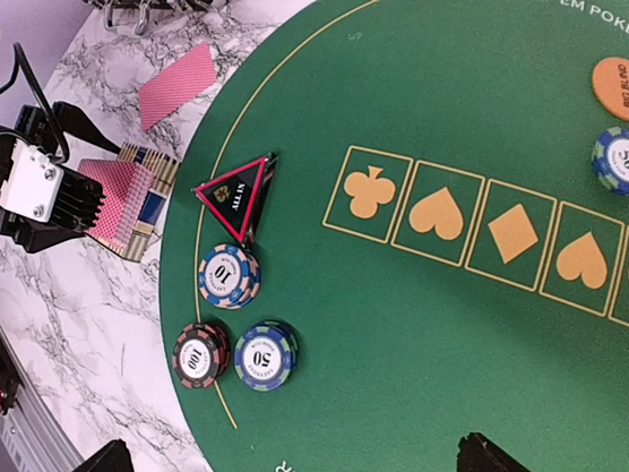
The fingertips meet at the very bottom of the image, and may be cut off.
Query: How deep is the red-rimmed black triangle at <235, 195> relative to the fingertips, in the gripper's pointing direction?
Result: 19.5 centimetres.
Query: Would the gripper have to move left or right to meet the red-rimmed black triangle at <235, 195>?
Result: Left.
